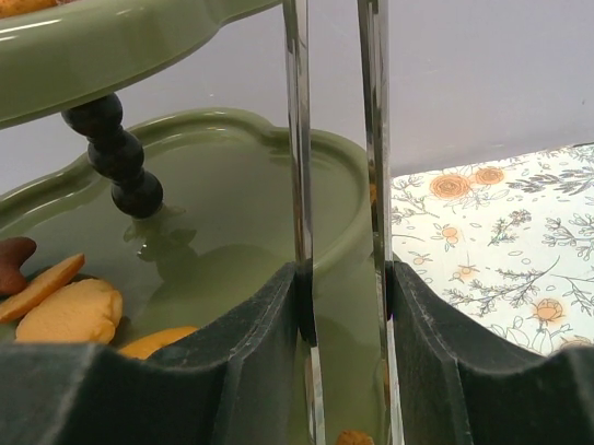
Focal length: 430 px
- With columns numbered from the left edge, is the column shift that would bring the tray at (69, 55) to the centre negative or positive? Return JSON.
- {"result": "positive"}
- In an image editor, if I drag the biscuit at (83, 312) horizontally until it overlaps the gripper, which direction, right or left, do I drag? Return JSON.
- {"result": "right"}
